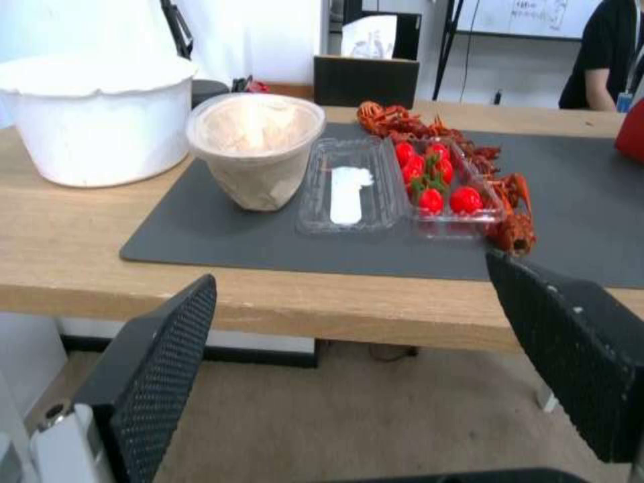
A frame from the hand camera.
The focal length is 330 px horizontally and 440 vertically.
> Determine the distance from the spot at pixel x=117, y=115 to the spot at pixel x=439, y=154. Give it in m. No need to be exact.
Approximately 0.38 m.
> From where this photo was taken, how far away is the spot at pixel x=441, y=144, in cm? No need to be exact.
Roughly 46 cm from the viewpoint.
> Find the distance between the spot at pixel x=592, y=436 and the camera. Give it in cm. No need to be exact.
Estimated at 7 cm.
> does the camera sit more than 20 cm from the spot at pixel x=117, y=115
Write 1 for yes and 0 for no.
1
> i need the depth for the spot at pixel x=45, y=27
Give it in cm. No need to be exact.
Its depth is about 80 cm.
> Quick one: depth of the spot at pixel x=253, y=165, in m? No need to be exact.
The camera is 0.28 m from the spot at pixel x=253, y=165.
